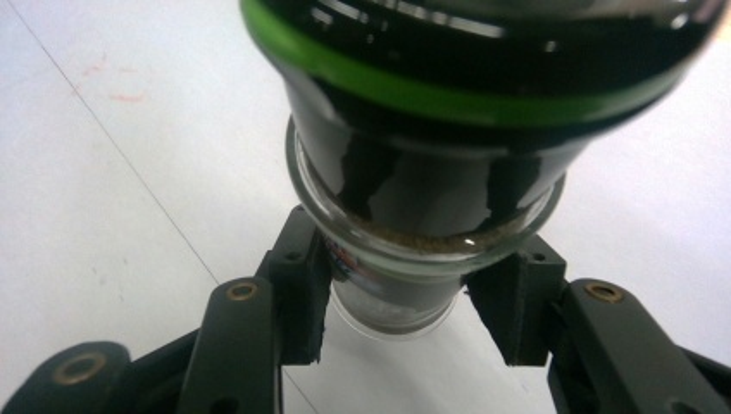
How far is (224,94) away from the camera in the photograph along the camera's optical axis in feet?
0.694

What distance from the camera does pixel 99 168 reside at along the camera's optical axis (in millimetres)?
188

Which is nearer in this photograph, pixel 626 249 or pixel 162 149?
pixel 626 249

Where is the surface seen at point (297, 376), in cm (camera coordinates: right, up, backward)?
(-2.5, -6.3, -13.9)

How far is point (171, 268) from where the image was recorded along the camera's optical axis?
0.529 feet

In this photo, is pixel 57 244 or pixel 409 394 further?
pixel 57 244

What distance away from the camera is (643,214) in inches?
6.63

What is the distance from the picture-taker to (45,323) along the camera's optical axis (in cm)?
15.1

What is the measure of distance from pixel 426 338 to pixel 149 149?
16.5 centimetres

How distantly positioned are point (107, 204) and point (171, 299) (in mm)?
62

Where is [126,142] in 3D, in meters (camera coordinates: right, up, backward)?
(-0.125, 0.034, -0.196)

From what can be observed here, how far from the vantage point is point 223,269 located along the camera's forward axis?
0.526 feet

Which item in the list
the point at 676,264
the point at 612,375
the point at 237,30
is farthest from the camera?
the point at 237,30

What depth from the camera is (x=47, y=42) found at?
236 mm

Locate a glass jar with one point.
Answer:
(414, 214)

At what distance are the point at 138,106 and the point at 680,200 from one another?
0.280 metres

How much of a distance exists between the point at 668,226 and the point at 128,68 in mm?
297

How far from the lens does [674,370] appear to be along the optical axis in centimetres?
4.8
